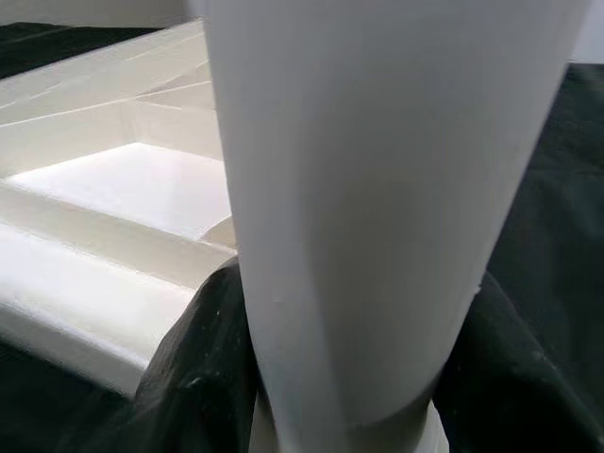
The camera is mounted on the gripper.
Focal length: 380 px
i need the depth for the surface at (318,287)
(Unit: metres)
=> About 0.053m
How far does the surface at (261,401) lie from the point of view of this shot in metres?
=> About 0.069m
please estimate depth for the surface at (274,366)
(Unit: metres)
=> About 0.063m
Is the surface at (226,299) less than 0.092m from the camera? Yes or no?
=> Yes
